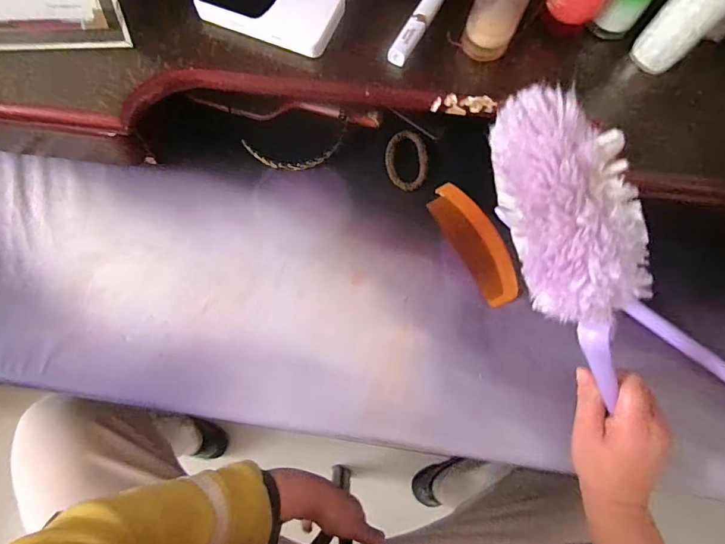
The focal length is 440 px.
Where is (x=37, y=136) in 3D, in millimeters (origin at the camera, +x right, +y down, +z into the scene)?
(-393, -164, 500)

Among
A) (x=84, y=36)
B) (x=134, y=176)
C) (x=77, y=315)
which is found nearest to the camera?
(x=84, y=36)

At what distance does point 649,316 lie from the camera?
476mm

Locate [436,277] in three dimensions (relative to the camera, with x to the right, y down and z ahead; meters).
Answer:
(0.078, 0.006, 0.482)

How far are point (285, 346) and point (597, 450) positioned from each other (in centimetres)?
30.2

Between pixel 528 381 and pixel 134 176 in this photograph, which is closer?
pixel 528 381

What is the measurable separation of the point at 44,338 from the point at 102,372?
7.5 cm

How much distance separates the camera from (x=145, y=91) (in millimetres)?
413

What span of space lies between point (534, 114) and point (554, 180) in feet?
0.13

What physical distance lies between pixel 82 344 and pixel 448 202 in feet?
1.41

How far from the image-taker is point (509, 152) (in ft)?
0.90

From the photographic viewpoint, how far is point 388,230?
1.640ft

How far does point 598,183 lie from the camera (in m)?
0.28

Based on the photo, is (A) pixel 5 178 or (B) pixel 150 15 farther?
(A) pixel 5 178

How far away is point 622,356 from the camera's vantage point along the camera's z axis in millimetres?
481

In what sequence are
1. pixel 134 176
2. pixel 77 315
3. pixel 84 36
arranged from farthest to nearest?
1. pixel 134 176
2. pixel 77 315
3. pixel 84 36

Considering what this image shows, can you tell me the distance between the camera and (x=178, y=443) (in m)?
0.85

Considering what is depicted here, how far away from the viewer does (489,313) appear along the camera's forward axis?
1.555ft

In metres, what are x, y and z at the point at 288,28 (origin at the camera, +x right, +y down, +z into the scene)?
(-0.073, -0.237, 0.423)

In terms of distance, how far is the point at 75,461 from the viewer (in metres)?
0.58

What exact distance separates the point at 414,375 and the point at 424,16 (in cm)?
35.4

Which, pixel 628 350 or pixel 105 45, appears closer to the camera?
pixel 105 45

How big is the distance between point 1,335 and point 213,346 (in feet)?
0.76
